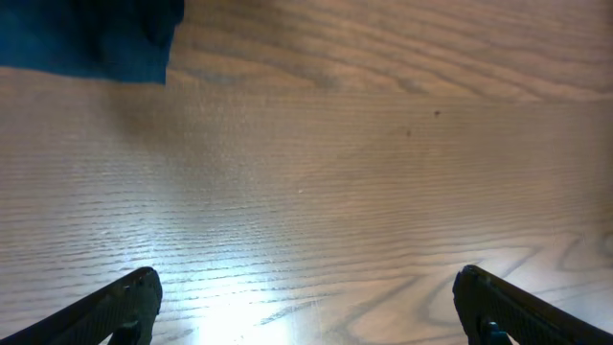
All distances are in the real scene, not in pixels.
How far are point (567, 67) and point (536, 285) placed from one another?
0.27 m

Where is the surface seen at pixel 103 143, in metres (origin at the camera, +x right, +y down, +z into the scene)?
(-0.131, -0.019, 0.196)

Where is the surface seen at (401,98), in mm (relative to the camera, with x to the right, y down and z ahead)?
(83, -67, 279)

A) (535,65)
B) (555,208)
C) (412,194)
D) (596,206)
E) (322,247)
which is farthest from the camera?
(596,206)

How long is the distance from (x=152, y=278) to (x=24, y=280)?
16.4 cm

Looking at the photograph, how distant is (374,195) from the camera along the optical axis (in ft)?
0.92

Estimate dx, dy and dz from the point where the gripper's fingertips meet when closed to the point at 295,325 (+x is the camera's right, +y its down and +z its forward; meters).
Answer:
(-0.011, 0.097, 0.172)

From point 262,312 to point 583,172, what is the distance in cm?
44.4

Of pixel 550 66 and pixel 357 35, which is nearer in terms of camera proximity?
pixel 357 35

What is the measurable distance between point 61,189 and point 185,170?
73 millimetres

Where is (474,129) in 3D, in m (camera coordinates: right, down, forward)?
(0.170, -0.045, 0.319)

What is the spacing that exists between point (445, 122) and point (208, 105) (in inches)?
8.71

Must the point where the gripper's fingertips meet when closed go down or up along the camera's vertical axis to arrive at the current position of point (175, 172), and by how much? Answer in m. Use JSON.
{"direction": "up", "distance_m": 0.034}

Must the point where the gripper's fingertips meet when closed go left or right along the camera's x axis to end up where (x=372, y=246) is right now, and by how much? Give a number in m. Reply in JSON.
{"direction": "right", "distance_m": 0.059}

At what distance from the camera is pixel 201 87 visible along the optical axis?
0.703 ft

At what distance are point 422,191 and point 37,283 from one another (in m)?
0.30

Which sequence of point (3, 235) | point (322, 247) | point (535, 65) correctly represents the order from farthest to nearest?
point (535, 65) > point (322, 247) > point (3, 235)

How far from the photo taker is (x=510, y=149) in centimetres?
34.5

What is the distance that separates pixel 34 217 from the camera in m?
0.19

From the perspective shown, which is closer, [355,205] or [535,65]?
[355,205]

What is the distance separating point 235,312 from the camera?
0.801ft

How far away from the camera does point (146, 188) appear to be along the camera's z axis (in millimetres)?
209

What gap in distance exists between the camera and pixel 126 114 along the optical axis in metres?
0.20

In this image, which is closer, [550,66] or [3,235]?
[3,235]

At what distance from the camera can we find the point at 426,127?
0.29 meters

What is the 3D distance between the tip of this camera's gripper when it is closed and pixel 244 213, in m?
0.15

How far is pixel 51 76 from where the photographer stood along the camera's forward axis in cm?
18.2
